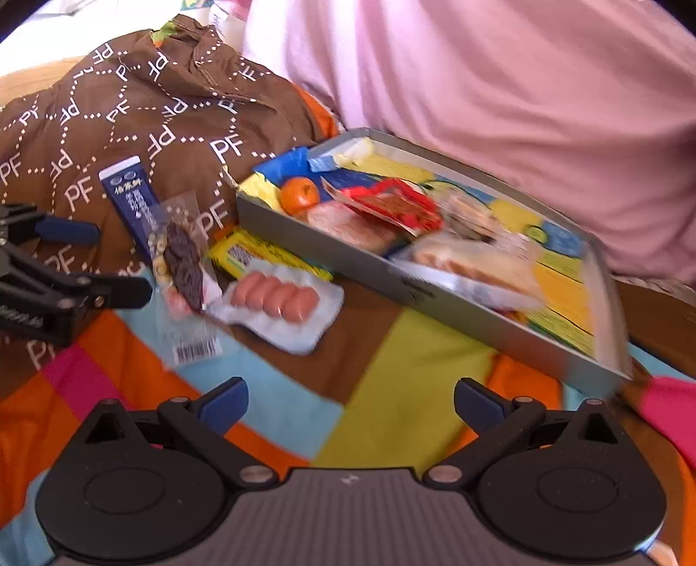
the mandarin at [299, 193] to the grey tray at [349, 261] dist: 8.9 cm
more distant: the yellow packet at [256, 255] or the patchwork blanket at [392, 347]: the yellow packet
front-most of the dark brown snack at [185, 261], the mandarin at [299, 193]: the dark brown snack
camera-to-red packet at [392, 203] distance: 27.4 cm
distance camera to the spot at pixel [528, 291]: 17.8 cm
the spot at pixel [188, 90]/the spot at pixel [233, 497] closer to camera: the spot at pixel [233, 497]
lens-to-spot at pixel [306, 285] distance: 23.3 cm
